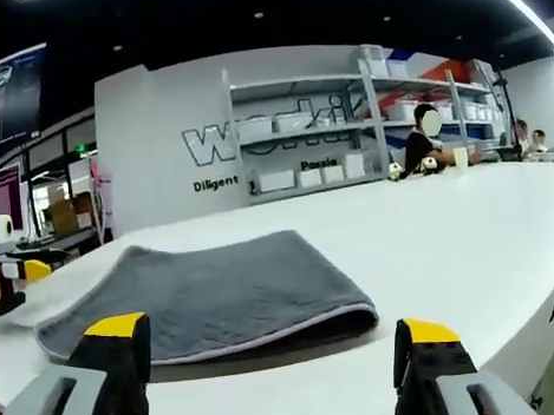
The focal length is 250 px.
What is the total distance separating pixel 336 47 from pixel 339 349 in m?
3.732

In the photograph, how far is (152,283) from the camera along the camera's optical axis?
0.319 meters

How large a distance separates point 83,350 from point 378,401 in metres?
0.156

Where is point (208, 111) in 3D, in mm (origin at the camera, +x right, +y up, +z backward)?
(-793, 1126, -2698)

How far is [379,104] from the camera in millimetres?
3044

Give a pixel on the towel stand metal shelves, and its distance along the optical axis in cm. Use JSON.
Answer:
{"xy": [306, 143], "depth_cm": 293.8}

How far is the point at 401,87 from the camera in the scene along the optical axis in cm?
276.7

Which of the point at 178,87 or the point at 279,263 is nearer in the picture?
the point at 279,263

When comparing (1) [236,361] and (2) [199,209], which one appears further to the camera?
(2) [199,209]

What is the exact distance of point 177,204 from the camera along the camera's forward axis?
2723 mm

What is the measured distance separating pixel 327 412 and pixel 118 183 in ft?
9.639

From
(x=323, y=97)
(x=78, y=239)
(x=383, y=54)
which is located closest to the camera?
(x=78, y=239)

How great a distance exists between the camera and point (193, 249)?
0.581 metres

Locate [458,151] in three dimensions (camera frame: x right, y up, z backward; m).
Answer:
(0.890, 0.271, -0.966)

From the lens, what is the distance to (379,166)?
265.9 centimetres

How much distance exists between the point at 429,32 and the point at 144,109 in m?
4.172

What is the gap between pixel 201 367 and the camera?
0.167 metres

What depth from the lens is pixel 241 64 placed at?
107.22 inches

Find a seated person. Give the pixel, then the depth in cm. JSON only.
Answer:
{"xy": [422, 149], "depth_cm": 175.5}
